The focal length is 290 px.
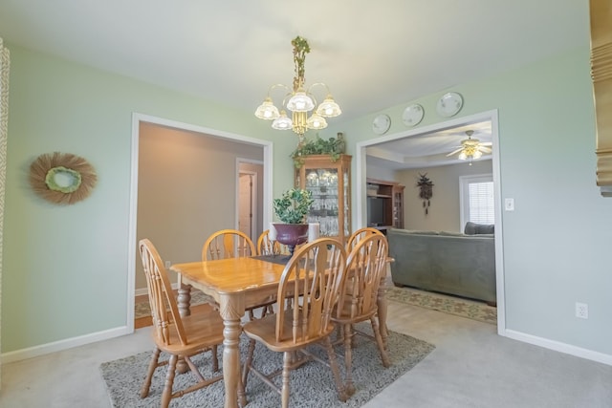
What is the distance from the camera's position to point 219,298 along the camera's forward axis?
1.47m

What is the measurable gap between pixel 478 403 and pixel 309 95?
7.13ft

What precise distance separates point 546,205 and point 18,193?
4281mm

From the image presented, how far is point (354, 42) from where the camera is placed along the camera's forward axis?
7.20 ft

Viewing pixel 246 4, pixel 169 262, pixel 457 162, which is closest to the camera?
pixel 246 4

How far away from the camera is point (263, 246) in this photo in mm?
2977

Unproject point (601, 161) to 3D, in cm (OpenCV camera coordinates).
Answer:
(53, -8, 51)

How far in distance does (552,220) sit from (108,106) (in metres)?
4.02

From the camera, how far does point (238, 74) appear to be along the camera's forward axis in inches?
106

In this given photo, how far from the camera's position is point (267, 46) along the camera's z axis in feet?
7.38

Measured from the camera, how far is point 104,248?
260 centimetres

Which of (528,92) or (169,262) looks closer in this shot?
(528,92)

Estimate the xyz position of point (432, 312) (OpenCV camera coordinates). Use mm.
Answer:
(1407, 1211, 3188)

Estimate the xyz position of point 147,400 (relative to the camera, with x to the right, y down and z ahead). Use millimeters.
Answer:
(-915, 1140, 1660)

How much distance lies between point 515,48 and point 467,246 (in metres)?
2.19

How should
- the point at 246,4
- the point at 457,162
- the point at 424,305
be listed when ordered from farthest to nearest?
the point at 457,162
the point at 424,305
the point at 246,4

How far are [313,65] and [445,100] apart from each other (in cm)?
150

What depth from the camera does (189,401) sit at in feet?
5.46

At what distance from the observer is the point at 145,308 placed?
3.42 m

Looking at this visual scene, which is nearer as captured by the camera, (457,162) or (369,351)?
(369,351)

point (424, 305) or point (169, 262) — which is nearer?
point (424, 305)

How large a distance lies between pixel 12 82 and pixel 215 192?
2.72 metres

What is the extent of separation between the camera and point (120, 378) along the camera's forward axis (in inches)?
74.4
